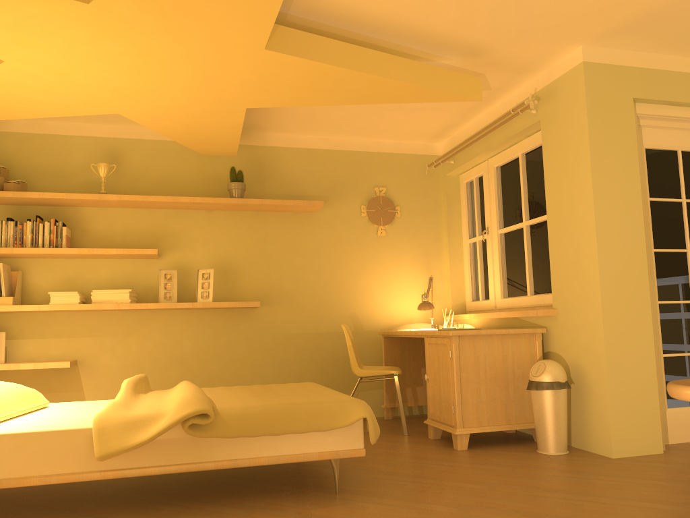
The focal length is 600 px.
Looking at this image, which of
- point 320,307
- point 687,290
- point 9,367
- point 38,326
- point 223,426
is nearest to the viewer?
point 223,426

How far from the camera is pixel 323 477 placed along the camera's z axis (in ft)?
10.0

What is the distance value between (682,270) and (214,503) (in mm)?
3155

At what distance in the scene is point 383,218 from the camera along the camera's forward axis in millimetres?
5235

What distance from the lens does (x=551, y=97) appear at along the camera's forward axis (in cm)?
387

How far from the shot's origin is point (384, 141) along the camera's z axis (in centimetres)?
534

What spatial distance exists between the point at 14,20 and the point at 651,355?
3.71 meters

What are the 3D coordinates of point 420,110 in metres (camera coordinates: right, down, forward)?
(0.58, -1.14, 4.59)

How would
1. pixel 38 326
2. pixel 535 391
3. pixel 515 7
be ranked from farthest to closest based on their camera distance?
pixel 38 326, pixel 535 391, pixel 515 7

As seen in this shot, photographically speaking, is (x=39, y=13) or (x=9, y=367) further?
(x=9, y=367)

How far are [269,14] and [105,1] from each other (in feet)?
2.25

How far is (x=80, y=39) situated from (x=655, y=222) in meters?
3.48

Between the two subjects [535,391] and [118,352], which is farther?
[118,352]

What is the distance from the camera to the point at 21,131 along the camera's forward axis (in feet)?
14.9

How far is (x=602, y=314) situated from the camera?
11.2ft

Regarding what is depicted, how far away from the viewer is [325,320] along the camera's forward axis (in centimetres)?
501

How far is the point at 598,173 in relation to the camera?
11.5 ft

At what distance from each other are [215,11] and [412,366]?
3.29 m

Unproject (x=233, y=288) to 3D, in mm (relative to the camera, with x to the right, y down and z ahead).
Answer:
(-903, 237, 4837)

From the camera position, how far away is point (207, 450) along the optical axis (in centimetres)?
257

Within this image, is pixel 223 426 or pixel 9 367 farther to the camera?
pixel 9 367

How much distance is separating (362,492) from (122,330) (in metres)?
2.60

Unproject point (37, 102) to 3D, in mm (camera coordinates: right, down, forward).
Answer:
(-1851, -939, 3596)
